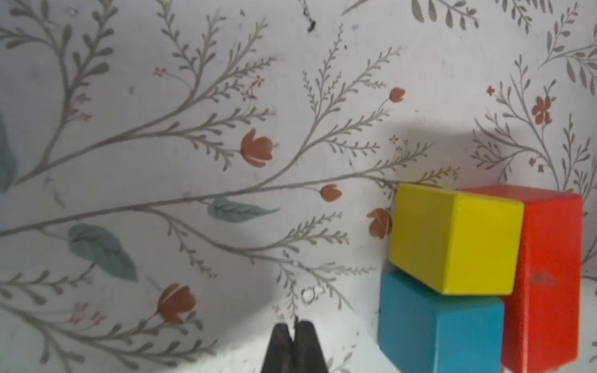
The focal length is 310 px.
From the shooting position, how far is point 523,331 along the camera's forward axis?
0.367ft

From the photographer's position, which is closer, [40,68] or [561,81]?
[40,68]

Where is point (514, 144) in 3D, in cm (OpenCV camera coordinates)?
(9.9, -1.8, 14.2)

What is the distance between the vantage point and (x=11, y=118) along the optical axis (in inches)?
3.28

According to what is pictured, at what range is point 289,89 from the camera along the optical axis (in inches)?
4.18

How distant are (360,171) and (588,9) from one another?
14.4cm

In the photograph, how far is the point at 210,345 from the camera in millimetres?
109

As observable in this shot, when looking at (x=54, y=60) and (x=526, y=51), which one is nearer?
(x=54, y=60)

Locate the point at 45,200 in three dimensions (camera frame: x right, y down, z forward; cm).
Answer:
(-7.2, 0.4, 8.8)

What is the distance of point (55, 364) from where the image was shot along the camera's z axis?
0.310 feet

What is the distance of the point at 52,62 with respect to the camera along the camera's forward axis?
0.084 metres

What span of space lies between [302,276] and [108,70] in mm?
89

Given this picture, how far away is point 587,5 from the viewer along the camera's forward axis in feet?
0.483

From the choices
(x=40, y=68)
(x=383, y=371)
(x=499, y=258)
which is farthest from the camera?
(x=383, y=371)

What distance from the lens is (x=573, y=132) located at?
0.153m

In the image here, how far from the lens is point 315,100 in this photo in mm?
109

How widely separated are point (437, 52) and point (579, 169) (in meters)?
0.101

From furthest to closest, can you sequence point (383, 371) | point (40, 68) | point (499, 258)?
point (383, 371) → point (499, 258) → point (40, 68)

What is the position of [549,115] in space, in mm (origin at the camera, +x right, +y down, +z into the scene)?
(119, -32, 147)

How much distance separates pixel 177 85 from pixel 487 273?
0.374 ft

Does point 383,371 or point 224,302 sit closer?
point 224,302

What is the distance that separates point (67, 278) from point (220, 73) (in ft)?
0.239

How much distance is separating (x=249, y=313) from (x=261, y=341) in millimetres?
11
